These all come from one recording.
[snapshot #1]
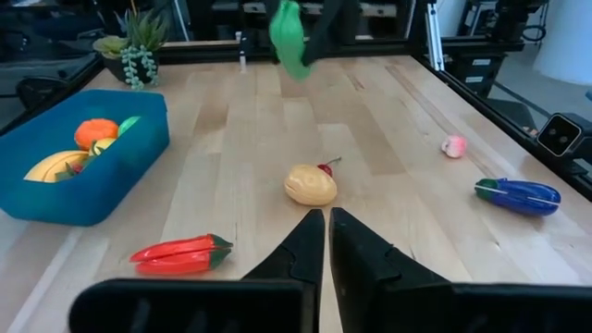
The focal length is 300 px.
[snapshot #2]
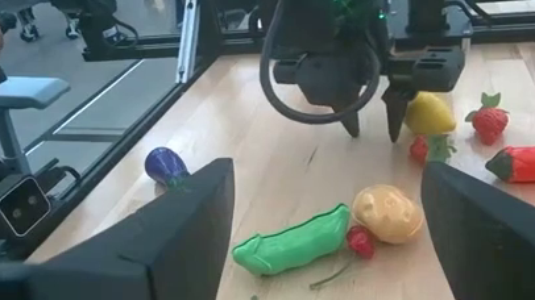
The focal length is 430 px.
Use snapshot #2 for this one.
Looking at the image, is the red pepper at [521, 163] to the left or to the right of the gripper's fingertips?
right
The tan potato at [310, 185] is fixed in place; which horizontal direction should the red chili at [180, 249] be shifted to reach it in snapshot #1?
right
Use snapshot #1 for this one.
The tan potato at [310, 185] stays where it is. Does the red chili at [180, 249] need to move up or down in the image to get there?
up
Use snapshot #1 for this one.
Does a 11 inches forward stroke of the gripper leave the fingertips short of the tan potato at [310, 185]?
no
